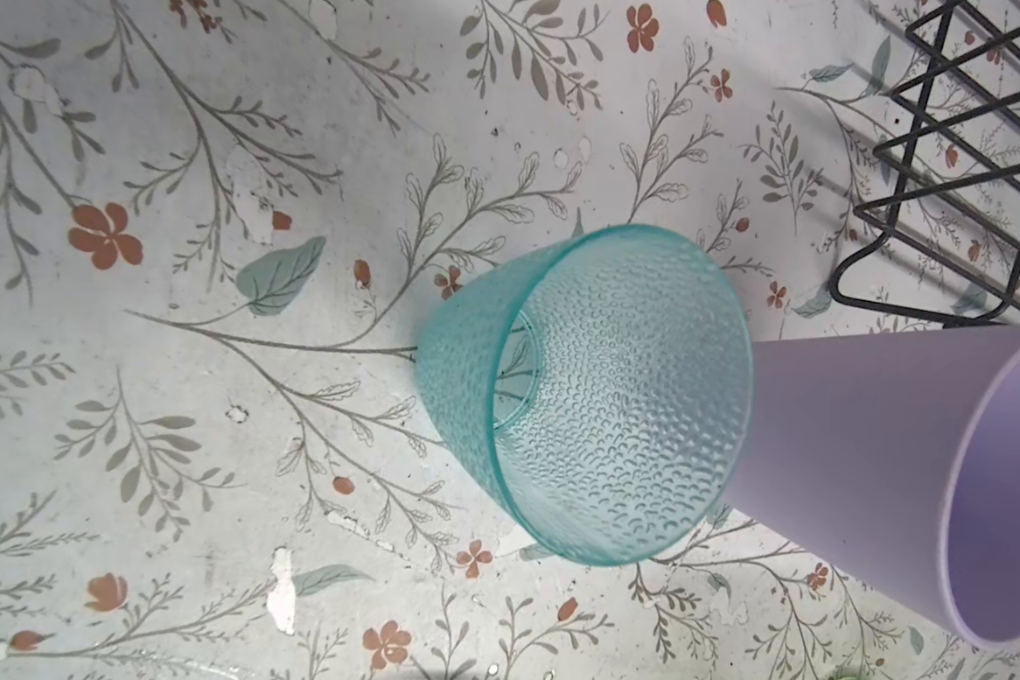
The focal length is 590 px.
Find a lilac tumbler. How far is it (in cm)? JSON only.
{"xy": [933, 448], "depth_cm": 14.8}
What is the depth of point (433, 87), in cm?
20.6
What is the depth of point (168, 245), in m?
0.182
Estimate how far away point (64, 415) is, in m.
0.178
